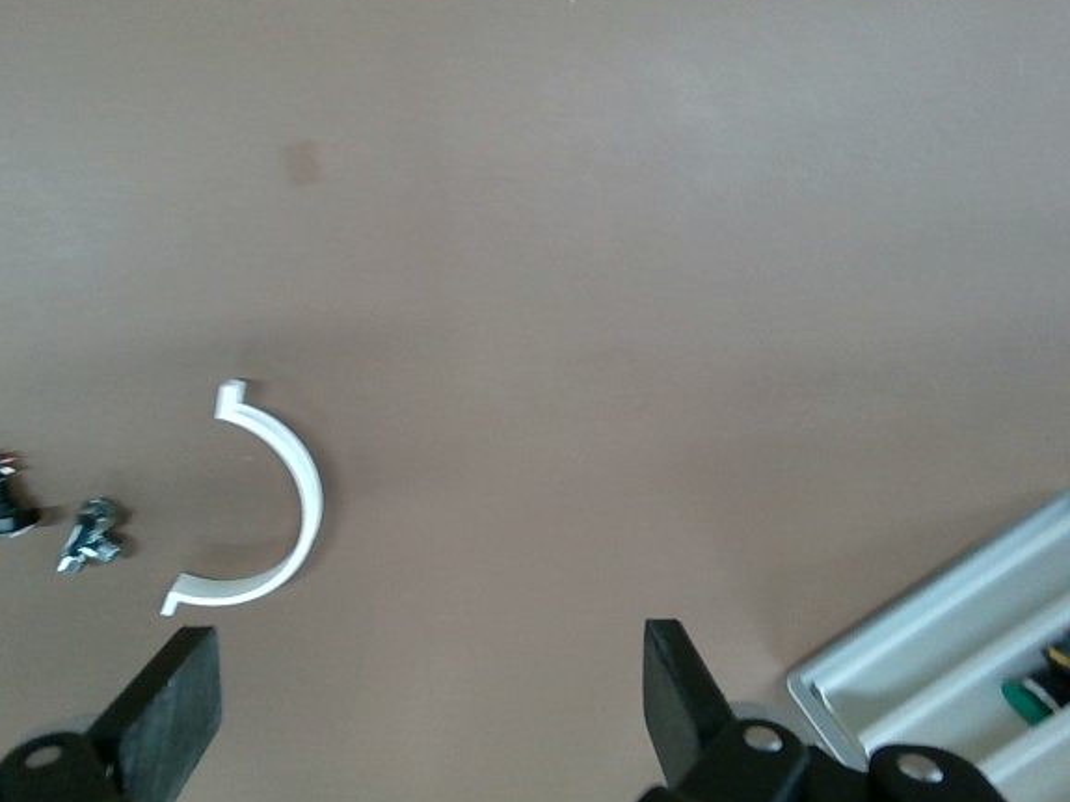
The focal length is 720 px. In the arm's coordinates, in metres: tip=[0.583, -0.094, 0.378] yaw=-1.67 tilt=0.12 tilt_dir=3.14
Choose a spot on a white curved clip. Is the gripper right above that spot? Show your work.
White curved clip: pixel (311, 497)
Where the gripper would land: (460, 344)
Gap right in the picture ≈ -0.117 m
Gap up in the picture ≈ -0.115 m
Picture right, in the arm's axes = (cos(yaw), sin(yaw)) = (cos(-1.67), sin(-1.67)) = (-0.099, -0.995)
Picture up, in the arm's axes = (-sin(yaw), cos(yaw)) = (0.995, -0.099)
Move = gap right × picture right + gap up × picture up = -0.117 × (-0.099, -0.995) + (-0.115) × (0.995, -0.099) = (-0.103, 0.128) m
New position = tip + move = (0.583, -0.094) + (-0.103, 0.128) = (0.480, 0.034) m
Length of the move = √((-0.103)² + 0.128²) = 0.164 m
Lined up (within 0.02 m)? 0.164 ≥ 0.02, so no
